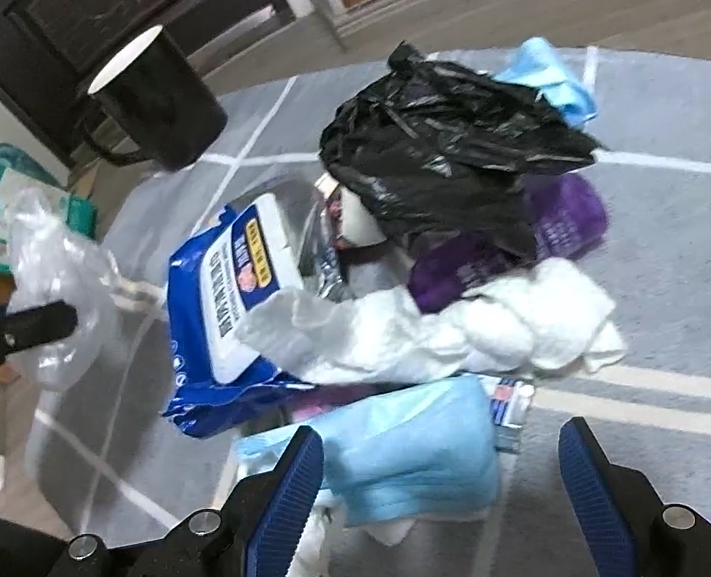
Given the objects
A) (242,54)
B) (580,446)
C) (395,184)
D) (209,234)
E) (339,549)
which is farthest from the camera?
(242,54)

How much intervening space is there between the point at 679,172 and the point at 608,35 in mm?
591

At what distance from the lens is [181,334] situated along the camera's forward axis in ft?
0.72

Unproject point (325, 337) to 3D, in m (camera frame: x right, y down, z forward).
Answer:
(-0.009, 0.015, 0.141)

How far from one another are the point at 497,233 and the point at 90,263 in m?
0.18

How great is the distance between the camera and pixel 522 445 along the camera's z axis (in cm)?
15.6

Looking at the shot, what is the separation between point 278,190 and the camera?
23.7cm

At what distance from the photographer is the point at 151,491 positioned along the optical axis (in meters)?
0.22

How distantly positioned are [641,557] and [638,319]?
5.01 inches

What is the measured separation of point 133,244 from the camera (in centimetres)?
35.3

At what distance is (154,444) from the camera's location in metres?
0.24

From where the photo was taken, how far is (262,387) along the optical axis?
0.513 ft

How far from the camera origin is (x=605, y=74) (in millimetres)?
229

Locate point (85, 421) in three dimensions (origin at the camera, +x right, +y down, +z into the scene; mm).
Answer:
(-203, 90, 278)

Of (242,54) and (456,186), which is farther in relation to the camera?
(242,54)

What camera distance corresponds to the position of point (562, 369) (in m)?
0.16

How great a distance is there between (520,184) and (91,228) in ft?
3.43

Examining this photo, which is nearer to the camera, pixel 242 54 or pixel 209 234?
pixel 209 234

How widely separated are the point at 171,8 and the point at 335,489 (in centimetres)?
137.6

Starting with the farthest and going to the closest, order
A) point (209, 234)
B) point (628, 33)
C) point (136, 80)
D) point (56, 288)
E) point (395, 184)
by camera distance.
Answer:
point (628, 33), point (136, 80), point (209, 234), point (56, 288), point (395, 184)

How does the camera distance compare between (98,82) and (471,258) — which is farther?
(98,82)

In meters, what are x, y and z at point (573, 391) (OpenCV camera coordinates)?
(0.083, 0.040, 0.157)

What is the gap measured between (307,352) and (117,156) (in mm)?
346
